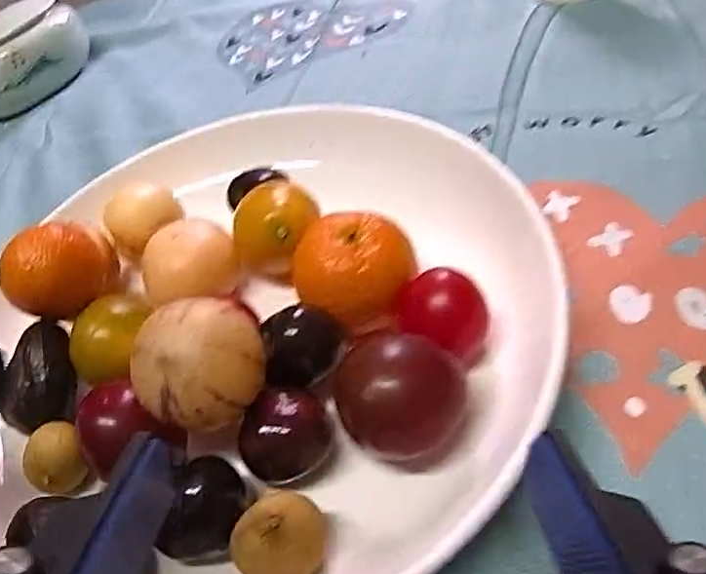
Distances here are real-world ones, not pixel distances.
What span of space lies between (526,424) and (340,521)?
6.5cm

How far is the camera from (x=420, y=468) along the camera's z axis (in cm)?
18.2

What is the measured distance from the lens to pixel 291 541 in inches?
6.06

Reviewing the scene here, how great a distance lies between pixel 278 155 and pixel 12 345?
162 millimetres

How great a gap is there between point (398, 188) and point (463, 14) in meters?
0.231

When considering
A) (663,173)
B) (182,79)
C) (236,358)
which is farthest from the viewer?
(182,79)

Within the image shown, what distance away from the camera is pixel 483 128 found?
312 mm

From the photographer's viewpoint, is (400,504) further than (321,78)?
No

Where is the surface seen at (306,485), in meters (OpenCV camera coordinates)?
(-0.015, 0.065, 0.188)

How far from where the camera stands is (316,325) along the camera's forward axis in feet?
0.634

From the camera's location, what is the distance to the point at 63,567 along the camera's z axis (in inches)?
2.81

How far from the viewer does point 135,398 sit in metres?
0.184

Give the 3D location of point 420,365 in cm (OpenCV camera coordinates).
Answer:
(1.9, 2.2, 16.7)

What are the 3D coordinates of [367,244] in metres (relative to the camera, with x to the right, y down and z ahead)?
(0.005, -0.015, 0.205)

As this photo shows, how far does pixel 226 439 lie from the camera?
0.652ft

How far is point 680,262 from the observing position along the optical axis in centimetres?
22.0

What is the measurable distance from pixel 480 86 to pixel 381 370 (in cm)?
23.8

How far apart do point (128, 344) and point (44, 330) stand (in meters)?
0.042

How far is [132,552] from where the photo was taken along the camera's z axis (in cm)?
8.9

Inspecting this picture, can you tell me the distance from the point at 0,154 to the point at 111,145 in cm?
13.8

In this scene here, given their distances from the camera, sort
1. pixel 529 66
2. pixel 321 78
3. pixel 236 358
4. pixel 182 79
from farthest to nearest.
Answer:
1. pixel 182 79
2. pixel 321 78
3. pixel 529 66
4. pixel 236 358

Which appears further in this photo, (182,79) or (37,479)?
(182,79)

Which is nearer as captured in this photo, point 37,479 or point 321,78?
point 37,479
